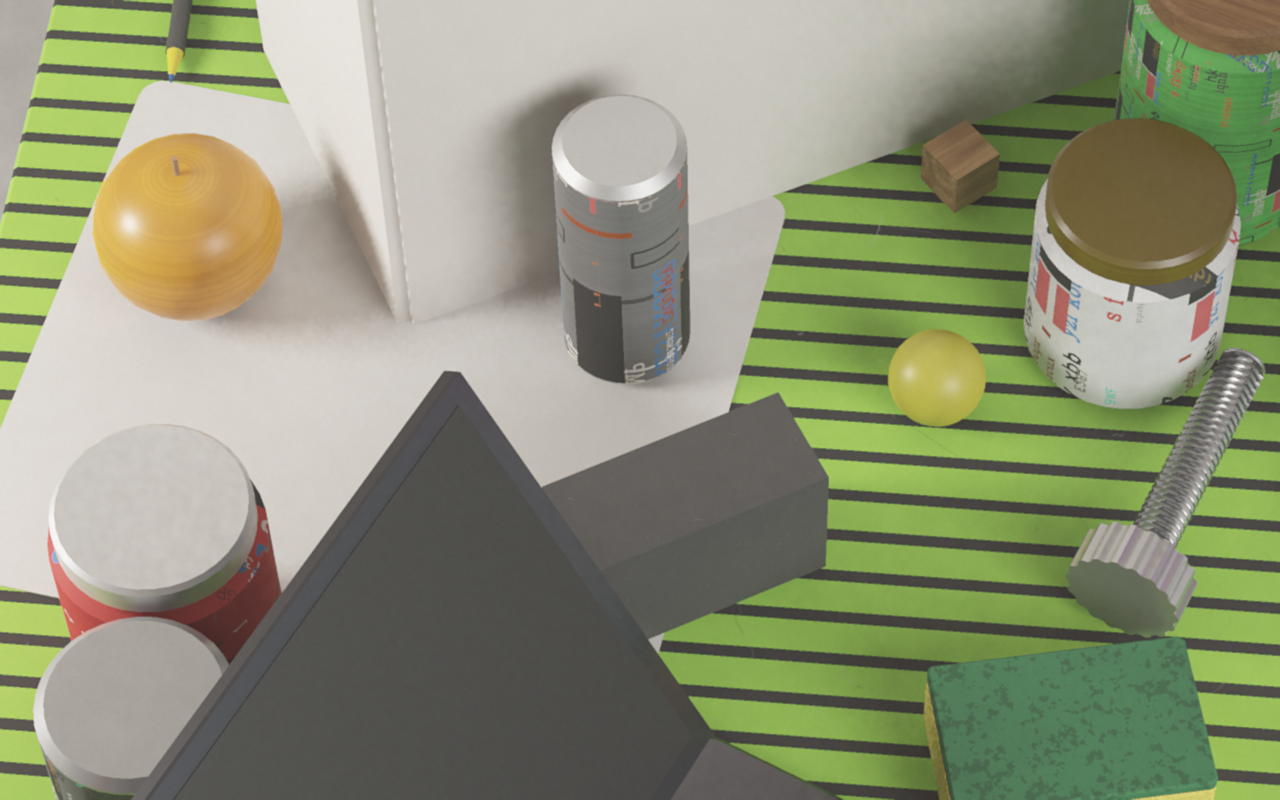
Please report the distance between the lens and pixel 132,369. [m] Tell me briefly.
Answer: Somewhere near 1.62 metres.
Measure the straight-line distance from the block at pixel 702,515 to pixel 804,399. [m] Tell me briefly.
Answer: Around 0.13 metres.
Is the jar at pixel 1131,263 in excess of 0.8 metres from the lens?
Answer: Yes.
